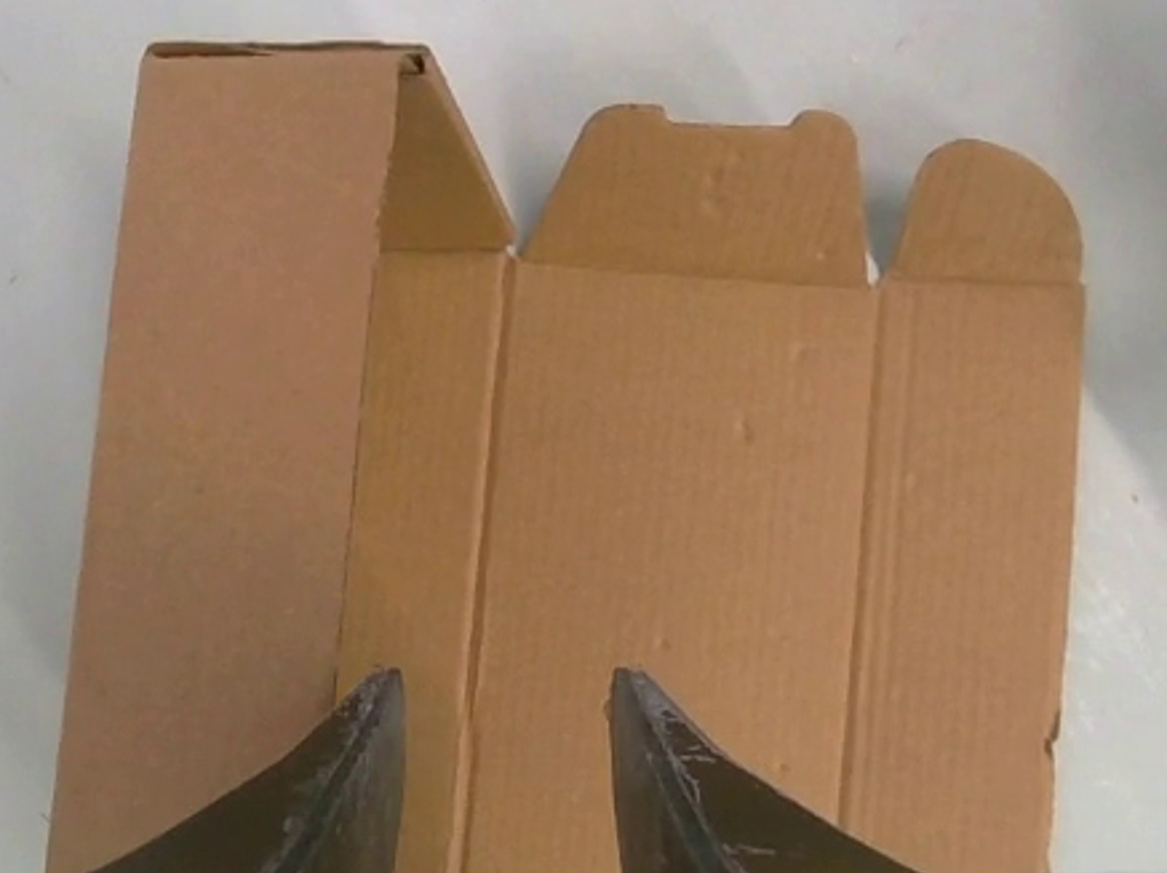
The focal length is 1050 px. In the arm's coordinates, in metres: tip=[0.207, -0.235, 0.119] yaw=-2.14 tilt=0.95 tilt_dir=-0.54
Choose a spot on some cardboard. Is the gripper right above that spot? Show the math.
Cardboard: at (652, 441)
Spot straight below the gripper: (527, 638)
Offset right in the picture ≈ 0.032 m
Offset up in the picture ≈ 0.049 m
Picture right, in the arm's axes = (cos(yaw), sin(yaw)) = (cos(-2.14), sin(-2.14)) = (-0.539, -0.842)
Picture up, in the arm's axes = (-sin(yaw), cos(yaw)) = (0.842, -0.539)
Move = offset right · picture right + offset up · picture up = 0.032 · (-0.539, -0.842) + 0.049 · (0.842, -0.539) = (0.024, -0.053) m
Target = tip + move = (0.207, -0.235) + (0.024, -0.053) = (0.231, -0.288) m
Length of the move = √(0.024² + (-0.053)²) = 0.058 m
Lined up (within 0.02 m)? 0.058 ≥ 0.02, so no
